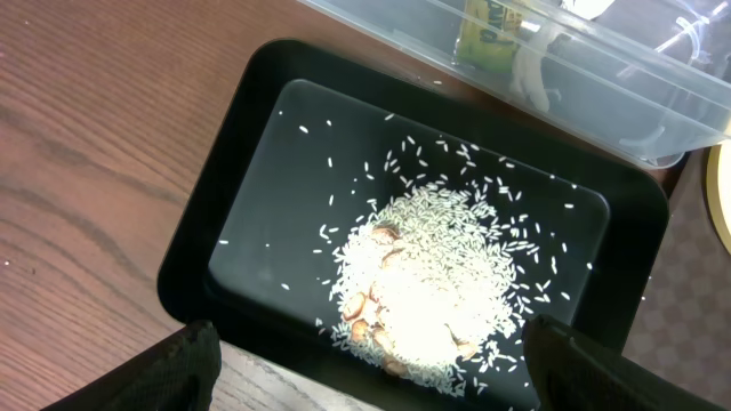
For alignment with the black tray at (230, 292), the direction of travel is left.
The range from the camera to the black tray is 26.0 centimetres.
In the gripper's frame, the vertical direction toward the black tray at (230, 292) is down.
